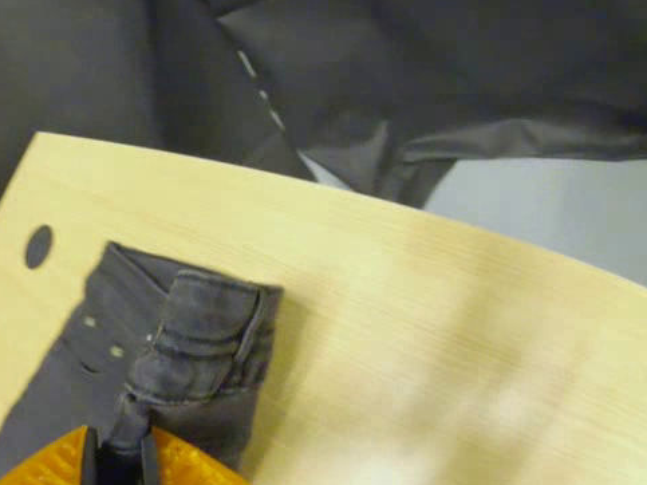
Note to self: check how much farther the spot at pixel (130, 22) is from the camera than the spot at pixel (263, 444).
31.7 centimetres
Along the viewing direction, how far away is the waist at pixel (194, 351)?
13.1 centimetres
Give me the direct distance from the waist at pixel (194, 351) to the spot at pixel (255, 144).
92.8 centimetres
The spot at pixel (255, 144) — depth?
100.1 centimetres
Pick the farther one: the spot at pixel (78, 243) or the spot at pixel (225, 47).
the spot at pixel (225, 47)
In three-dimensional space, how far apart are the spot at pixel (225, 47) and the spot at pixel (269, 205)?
66.2 centimetres
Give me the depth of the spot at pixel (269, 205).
29.5 centimetres
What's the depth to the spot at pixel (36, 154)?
45.7 centimetres
